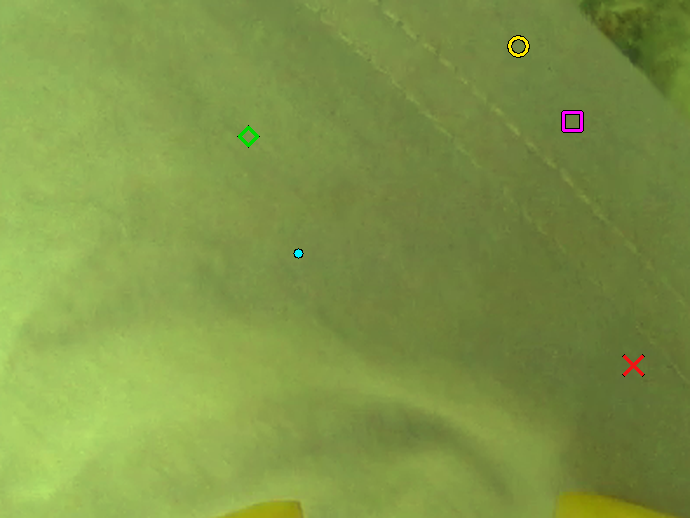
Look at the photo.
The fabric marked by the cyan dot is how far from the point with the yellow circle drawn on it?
about 4.2 centimetres
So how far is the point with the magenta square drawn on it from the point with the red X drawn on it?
about 3.4 centimetres
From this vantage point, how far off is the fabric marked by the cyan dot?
about 10.1 centimetres
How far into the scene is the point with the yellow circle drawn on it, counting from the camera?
about 8.3 centimetres
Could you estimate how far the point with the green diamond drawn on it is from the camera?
about 9.9 centimetres
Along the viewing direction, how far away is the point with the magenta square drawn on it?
about 8.3 centimetres
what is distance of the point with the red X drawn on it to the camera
about 8.8 centimetres
